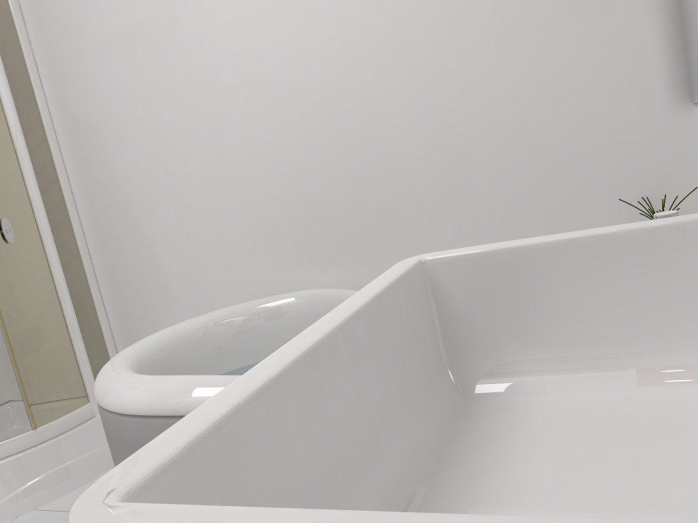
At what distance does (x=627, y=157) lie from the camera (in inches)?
74.9

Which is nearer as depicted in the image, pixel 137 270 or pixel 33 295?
pixel 33 295

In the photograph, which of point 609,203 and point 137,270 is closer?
point 609,203

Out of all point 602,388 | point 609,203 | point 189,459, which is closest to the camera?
point 189,459

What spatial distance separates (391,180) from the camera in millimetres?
2213

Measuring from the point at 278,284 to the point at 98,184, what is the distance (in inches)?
38.7

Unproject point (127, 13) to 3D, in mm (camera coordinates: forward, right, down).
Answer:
(2485, -912, -1018)

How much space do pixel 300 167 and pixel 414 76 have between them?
55 cm

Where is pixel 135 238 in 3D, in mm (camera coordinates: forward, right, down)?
(2725, -960, -106)

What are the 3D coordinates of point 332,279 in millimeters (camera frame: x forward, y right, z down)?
(2394, -66, 72)

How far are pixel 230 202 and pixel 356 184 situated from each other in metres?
0.57

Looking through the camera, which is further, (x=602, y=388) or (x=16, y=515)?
(x=16, y=515)

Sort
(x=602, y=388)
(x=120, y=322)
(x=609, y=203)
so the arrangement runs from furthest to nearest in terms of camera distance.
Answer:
(x=120, y=322) → (x=609, y=203) → (x=602, y=388)

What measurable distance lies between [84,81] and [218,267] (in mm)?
1009

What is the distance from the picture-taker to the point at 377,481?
60 cm

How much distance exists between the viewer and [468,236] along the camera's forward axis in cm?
215

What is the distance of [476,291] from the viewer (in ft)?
2.72

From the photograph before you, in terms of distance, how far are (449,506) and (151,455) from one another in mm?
335

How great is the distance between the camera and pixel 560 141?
197 centimetres

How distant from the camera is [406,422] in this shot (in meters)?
0.70

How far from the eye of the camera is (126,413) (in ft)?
5.05

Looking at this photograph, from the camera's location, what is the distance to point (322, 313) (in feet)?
7.44

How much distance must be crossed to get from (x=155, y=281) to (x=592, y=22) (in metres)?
2.02
